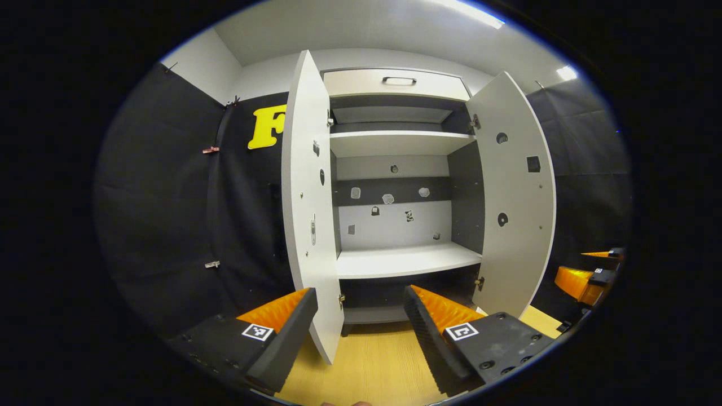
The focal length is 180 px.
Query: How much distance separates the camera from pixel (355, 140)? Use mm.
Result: 494 millimeters
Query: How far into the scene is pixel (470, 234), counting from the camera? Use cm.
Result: 58.4 centimeters
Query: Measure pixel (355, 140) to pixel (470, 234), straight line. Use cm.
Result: 55.7 centimeters
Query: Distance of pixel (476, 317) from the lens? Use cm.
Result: 7.4 centimeters
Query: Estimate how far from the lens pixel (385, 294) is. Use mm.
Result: 658 millimeters
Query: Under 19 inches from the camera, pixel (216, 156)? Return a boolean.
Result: false
